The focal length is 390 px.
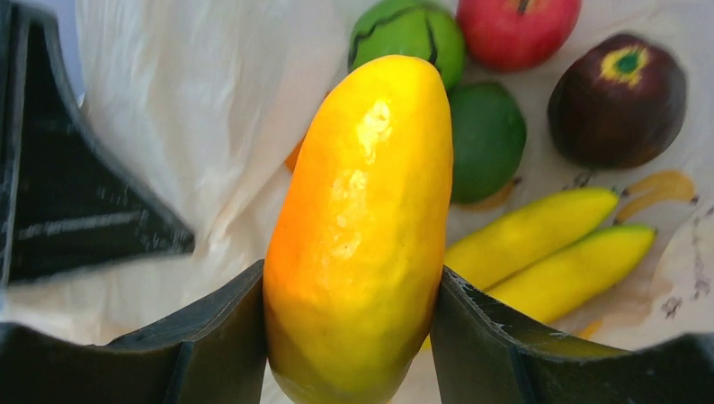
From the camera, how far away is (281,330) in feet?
0.36

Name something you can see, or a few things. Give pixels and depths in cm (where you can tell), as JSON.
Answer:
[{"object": "fake fruits", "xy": [486, 139], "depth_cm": 24.0}, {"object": "yellow-orange oblong fruit", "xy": [360, 207], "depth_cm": 10.0}, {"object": "open plastic bag", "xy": [193, 117]}]

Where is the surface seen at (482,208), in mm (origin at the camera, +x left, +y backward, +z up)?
(-89, -276, -4)

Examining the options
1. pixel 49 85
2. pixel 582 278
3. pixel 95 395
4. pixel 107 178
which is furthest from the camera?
pixel 582 278

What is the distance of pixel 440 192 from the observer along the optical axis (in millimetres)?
111

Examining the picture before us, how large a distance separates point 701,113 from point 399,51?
209mm

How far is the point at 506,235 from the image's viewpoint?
24.1 centimetres

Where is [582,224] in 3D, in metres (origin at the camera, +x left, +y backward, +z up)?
(-0.133, -0.229, -0.013)

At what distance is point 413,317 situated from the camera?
0.357 ft

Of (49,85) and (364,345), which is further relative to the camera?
(49,85)

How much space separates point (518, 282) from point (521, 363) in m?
0.18

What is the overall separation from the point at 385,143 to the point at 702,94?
0.28 metres

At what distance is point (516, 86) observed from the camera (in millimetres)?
286

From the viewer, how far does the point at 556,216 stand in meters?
0.23

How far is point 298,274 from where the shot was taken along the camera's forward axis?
0.10 meters

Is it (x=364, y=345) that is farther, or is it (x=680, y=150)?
(x=680, y=150)

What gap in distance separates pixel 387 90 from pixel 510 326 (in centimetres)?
6.5

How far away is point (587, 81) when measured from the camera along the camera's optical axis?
0.723ft
